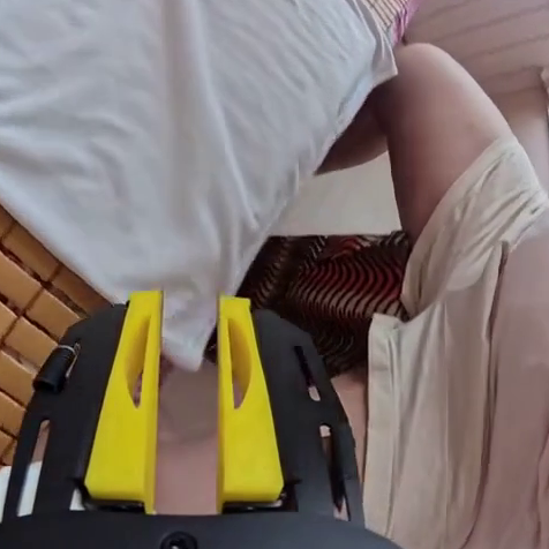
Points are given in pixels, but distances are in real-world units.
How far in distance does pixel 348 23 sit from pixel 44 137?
366mm

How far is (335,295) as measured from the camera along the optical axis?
461 millimetres

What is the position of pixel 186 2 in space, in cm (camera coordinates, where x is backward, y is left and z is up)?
(-21.0, 5.8, 22.9)

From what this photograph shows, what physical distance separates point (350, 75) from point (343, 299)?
0.920 feet

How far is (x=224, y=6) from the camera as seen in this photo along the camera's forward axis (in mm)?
231

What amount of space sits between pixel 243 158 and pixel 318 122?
99 mm

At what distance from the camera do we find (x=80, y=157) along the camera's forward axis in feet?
0.566

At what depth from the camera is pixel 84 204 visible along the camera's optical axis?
176 mm

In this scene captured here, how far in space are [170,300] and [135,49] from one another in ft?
0.620

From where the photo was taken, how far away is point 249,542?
0.147 ft

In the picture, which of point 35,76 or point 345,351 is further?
point 345,351

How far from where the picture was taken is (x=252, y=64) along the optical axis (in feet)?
0.816

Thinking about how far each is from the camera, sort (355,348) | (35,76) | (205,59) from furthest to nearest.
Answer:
(355,348) → (205,59) → (35,76)

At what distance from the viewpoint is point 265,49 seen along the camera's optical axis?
25.7cm

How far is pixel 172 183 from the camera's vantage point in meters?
0.212

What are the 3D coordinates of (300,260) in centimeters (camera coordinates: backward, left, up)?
(-53.9, -4.3, 2.3)

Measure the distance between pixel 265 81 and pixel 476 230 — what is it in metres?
0.282

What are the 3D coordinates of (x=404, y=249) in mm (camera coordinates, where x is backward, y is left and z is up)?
(-428, -176, 33)

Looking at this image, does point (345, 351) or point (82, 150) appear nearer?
point (82, 150)

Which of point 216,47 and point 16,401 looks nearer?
point 16,401

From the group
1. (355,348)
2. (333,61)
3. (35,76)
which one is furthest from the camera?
(355,348)

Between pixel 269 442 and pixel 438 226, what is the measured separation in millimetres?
380

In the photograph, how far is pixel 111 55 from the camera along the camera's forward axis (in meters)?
0.179
